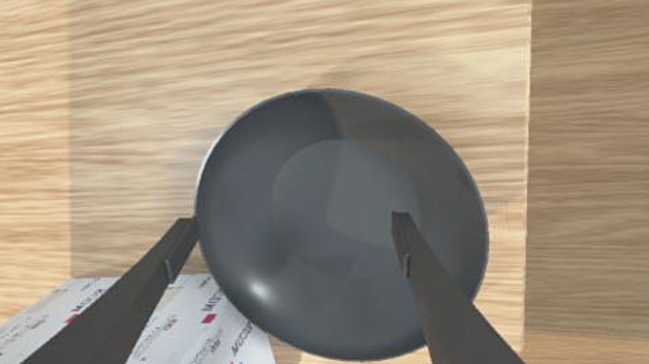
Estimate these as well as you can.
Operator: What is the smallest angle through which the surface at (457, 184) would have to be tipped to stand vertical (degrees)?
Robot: Roughly 40 degrees.
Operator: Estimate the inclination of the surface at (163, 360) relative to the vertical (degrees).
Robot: Roughly 0 degrees.
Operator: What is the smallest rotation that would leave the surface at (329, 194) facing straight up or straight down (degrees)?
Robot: Roughly 0 degrees.
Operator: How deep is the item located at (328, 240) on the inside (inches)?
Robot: Roughly 1.2 inches.
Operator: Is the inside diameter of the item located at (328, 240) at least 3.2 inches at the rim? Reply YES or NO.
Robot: YES.
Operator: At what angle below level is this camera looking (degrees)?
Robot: Roughly 65 degrees.
